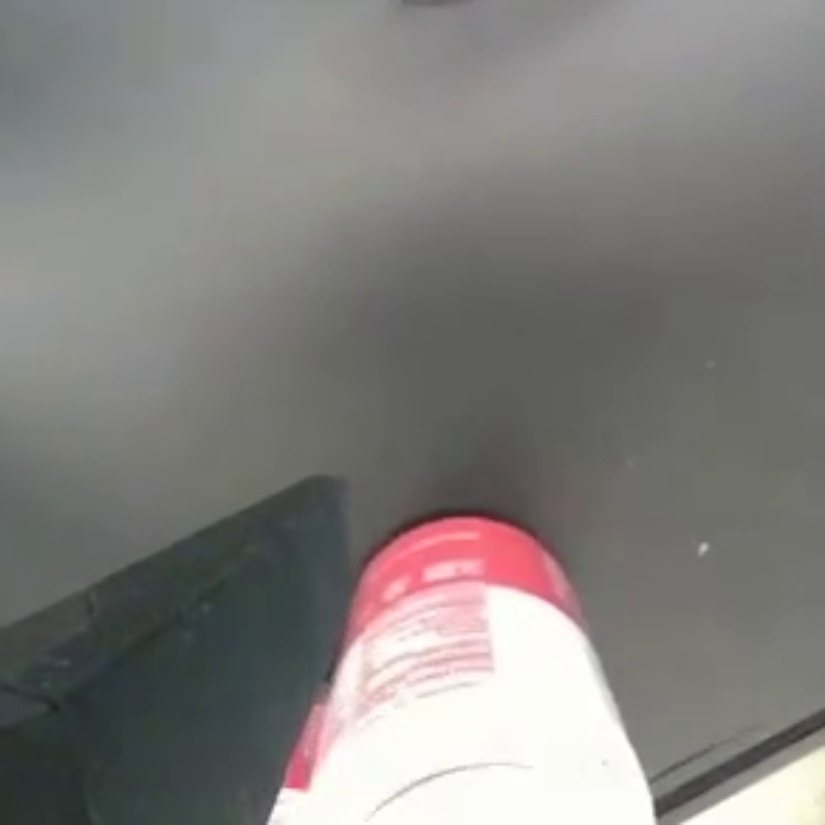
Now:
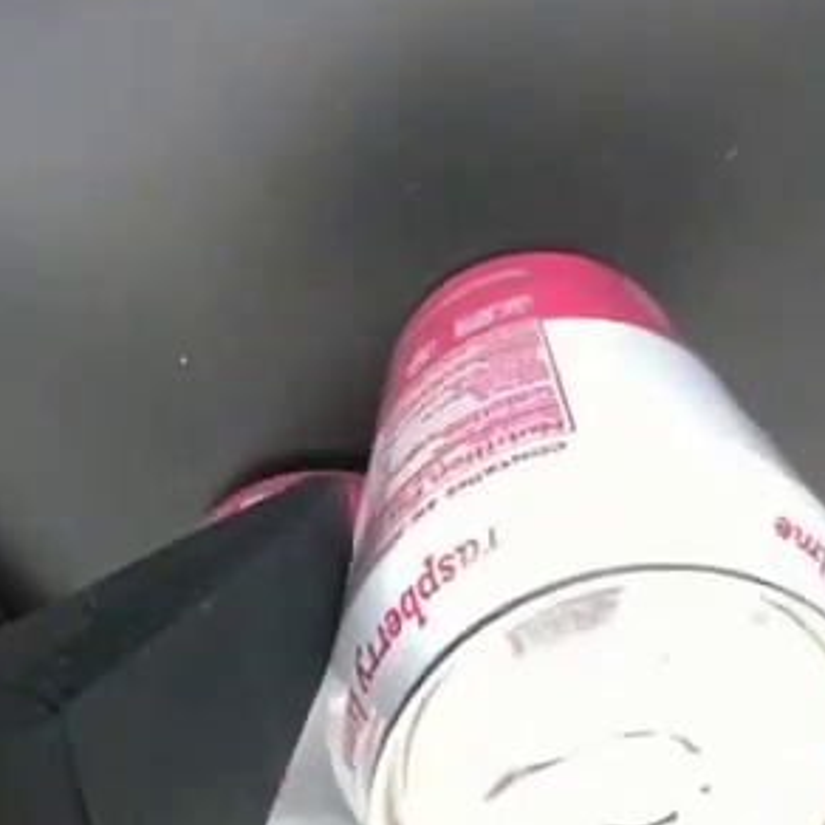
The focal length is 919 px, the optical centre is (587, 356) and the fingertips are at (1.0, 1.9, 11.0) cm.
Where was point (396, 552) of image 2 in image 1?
[374, 728]
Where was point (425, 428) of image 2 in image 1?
[401, 646]
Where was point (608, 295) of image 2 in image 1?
[532, 569]
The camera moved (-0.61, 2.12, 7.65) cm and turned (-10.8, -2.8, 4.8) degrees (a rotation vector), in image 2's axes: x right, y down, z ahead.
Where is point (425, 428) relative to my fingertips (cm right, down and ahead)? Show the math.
Same point in image 1: (401, 646)
Lens distortion: too large to triangulate
Estimated depth: about 11.9 cm
Right of the camera = (x - centre x) * depth / focal length = (425 - 587) * 11.9 / 919 = -2.1 cm
Down from the camera = (y - centre y) * depth / focal length = (428 - 356) * 11.9 / 919 = 0.9 cm
From the fingertips = (right, down, depth) - fingertips = (-2.1, 0.9, 11.9) - (1.0, 1.9, 11.0) = (-3.1, -1.0, 0.9) cm
Between the fingers? maybe
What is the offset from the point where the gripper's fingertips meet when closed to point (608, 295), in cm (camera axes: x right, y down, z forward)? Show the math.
Same point in image 1: (532, 569)
Lens distortion: small
Without the rotation = (532, 569) rotated by (10.8, 2.8, -4.8) degrees = (588, 394)
Disparity in y = 394 - 295 = 99 px
Pixels from centre = 394 - 356 = 38 px
Depth = (focal length * move down - pixels from centre * move ahead) / disparity = (919 * 2.12 - 38 * 7.65) / 99 = (1948.28 - 290.7) / 99 = 1657.58 / 99 = 16.7 cm
Right of the camera = (x - centre x) * depth / focal length = (608 - 587) * 16.7 / 919 = 0.4 cm
Down from the camera = (y - centre y) * depth / focal length = (295 - 356) * 16.7 / 919 = -1.1 cm
From the fingertips = (right, down, depth) - fingertips = (0.4, -1.1, 16.7) - (1.0, 1.9, 11.0) = (-0.6, -3.0, 5.7) cm
Between the fingers? no
